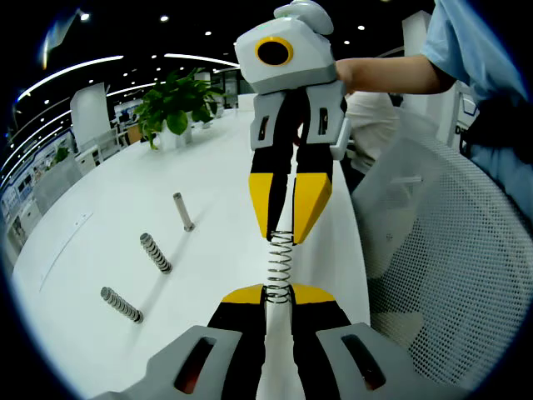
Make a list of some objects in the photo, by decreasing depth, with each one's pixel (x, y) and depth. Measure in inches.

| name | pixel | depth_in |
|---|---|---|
| green potted plant | [171, 106] | 17.6 |
| metal pin | [188, 225] | 9.3 |

